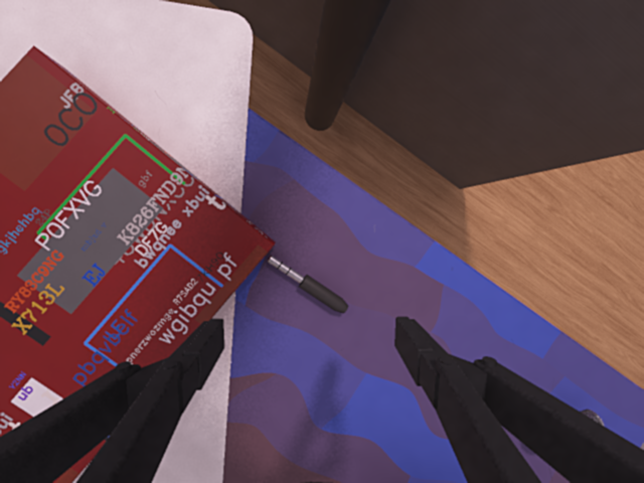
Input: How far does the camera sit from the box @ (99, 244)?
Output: 188 millimetres
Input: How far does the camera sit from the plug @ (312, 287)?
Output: 222 millimetres
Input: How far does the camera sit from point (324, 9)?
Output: 450 millimetres
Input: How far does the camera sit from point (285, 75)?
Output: 880 millimetres
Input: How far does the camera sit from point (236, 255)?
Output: 198 millimetres
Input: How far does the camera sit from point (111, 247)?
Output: 189 millimetres
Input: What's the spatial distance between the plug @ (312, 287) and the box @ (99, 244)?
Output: 138 millimetres
